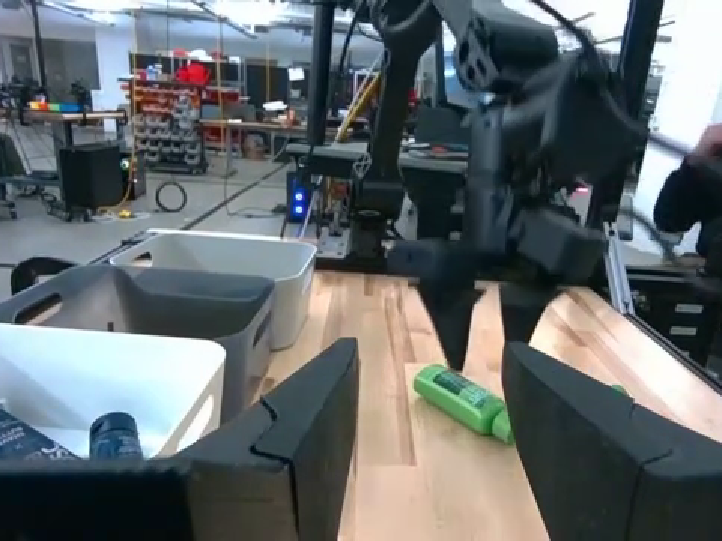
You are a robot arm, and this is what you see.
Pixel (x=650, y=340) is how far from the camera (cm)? 56.3
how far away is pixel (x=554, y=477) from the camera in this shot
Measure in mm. 79
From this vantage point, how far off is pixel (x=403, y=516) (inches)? 12.4
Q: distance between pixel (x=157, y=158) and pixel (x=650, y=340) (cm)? 418.3
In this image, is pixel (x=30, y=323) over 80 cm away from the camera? nope
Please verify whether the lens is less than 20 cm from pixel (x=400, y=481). nope
